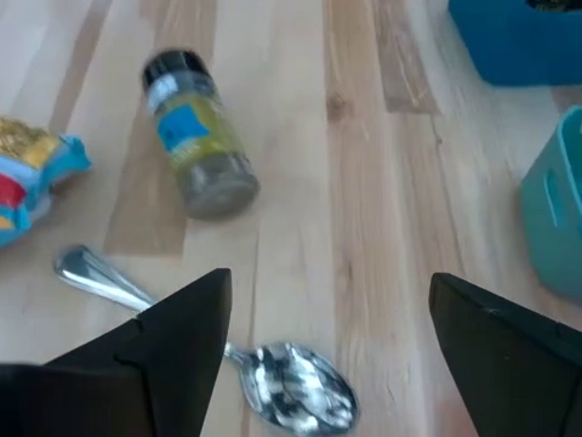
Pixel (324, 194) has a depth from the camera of 25.0 centimeters.
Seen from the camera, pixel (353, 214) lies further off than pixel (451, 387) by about 4.5 centimeters.
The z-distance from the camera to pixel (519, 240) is 23.9 centimeters.
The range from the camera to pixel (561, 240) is 19.8 centimeters.
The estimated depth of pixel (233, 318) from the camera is 21.2 centimeters.
